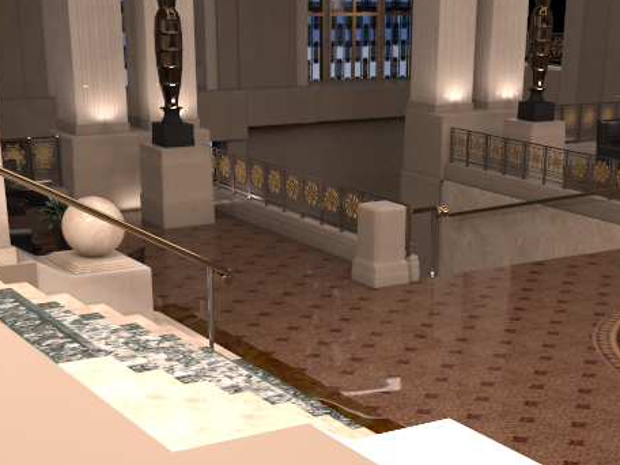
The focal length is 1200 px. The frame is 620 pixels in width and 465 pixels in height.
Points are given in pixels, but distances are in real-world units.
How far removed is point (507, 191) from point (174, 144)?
518cm

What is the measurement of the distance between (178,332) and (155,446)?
4.22 metres

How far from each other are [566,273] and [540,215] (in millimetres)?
4040

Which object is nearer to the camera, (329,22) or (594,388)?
(594,388)

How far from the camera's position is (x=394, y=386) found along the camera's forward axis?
9571 millimetres

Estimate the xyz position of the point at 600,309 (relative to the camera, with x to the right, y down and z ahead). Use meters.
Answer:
(2.88, 0.74, 11.88)

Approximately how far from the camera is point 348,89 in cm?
2600

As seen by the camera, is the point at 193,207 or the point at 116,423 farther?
the point at 193,207

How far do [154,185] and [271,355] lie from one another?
562 centimetres

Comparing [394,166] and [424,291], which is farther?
[394,166]

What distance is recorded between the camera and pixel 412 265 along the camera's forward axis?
12.9 metres

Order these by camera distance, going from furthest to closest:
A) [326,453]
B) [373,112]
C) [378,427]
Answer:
[373,112] → [378,427] → [326,453]

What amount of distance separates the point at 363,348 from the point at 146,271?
2.02 meters

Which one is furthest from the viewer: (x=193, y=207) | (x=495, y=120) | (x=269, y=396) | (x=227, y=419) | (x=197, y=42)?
(x=197, y=42)

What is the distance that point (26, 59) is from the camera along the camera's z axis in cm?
2273

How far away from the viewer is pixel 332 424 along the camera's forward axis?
7907 millimetres

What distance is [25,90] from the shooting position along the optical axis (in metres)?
22.8

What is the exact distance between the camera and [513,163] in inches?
733

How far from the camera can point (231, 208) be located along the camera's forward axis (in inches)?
637

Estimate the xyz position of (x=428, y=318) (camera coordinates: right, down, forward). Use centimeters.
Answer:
(114, 81, 1150)

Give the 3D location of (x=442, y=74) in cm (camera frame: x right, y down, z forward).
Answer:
(205, -237, 1917)

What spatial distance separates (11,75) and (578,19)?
34.1ft

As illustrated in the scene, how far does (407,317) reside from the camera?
11.5 m
